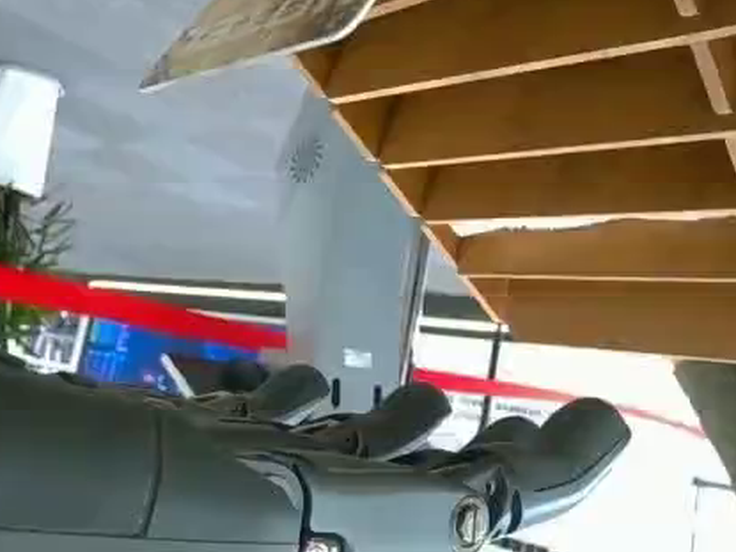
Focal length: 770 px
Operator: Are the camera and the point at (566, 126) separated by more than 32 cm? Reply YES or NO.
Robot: NO.
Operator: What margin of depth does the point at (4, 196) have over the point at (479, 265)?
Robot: 251.9 cm.
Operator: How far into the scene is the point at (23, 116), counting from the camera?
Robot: 279.0 cm.
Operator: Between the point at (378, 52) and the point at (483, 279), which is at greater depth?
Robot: The point at (483, 279).
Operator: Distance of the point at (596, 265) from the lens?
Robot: 21.7 cm.
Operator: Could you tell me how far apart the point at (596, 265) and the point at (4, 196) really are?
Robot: 290.5 cm.
